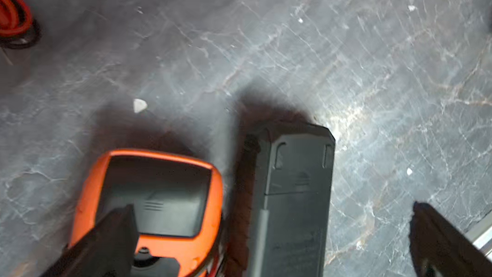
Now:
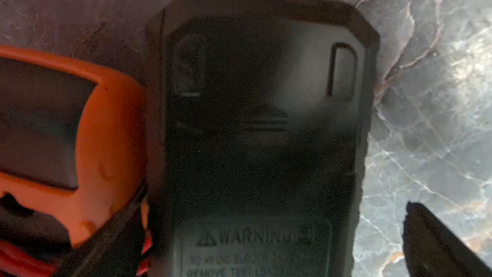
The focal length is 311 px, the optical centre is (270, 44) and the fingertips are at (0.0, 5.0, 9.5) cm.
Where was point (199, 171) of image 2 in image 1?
[278, 208]
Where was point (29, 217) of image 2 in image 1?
[151, 265]
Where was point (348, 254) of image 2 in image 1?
[325, 246]
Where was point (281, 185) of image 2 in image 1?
[307, 211]
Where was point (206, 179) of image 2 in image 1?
[280, 211]
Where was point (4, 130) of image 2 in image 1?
[152, 205]
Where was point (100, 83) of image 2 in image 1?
[212, 168]
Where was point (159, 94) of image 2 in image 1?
[266, 169]
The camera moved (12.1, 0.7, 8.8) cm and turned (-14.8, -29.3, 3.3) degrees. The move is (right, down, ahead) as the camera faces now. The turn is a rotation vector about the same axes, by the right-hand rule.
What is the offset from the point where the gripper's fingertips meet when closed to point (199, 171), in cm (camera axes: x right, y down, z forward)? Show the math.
Match in image 1: (278, 208)
Lens distortion: small
Corrected for the turn = (278, 208) rotated by (14.8, 29.3, -3.3) degrees = (454, 126)
Shift in x = 454 - 199 = 255 px
Pixels from centre = 454 - 270 = 184 px
Depth = (focal length * move right - pixels from centre * move ahead) / shift = (311 * 12.1 - 184 * 8.8) / 255 = (3763.1 - 1619.2) / 255 = 2143.9 / 255 = 8.4 cm
Right of the camera ~ -1.9 cm
Down from the camera ~ 3.2 cm
Offset = (right, down, depth) - fingertips = (-1.9, 3.2, 8.4) - (0.0, 5.0, 9.5) = (-1.9, -1.8, -1.1) cm
If I closed now, would that point be between the fingertips? no
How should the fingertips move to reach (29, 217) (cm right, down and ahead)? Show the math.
Match in image 1: (151, 265)
Lens distortion: small
Corrected for the turn = (151, 265) rotated by (14.8, 29.3, -3.3) degrees = (329, 155)
Shift in x = 329 - 29 = 300 px
Pixels from centre = 329 - 270 = 59 px
Depth = (focal length * move right - pixels from centre * move ahead) / shift = (311 * 12.1 - 59 * 8.8) / 300 = (3763.1 - 519.2) / 300 = 3243.9 / 300 = 10.8 cm
Right of the camera ~ -8.4 cm
Down from the camera ~ 5.6 cm
Offset = (right, down, depth) - fingertips = (-8.4, 5.6, 10.8) - (0.0, 5.0, 9.5) = (-8.4, 0.6, 1.3) cm
If I closed now, would that point be between the fingertips? no
